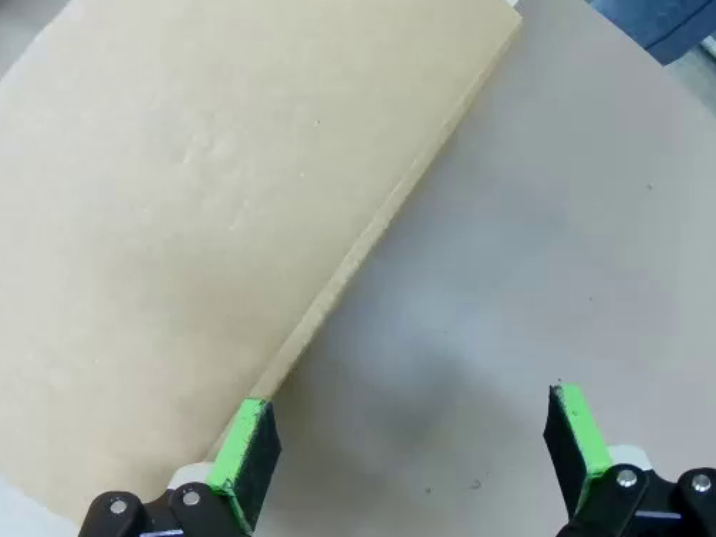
3D distance between point (x=641, y=330) and point (x=328, y=198): 22 centimetres.
distance point (x=397, y=236) to point (x=179, y=389): 15 centimetres.
viewer distance to point (x=549, y=125): 28 centimetres.
point (x=641, y=330) camera range: 27 centimetres.
point (x=641, y=201) rearward offset from point (x=205, y=16): 15 centimetres.
point (x=179, y=389) observed depth: 14 centimetres.
point (x=328, y=198) z-depth: 15 centimetres.
measured depth of point (x=397, y=236): 26 centimetres.
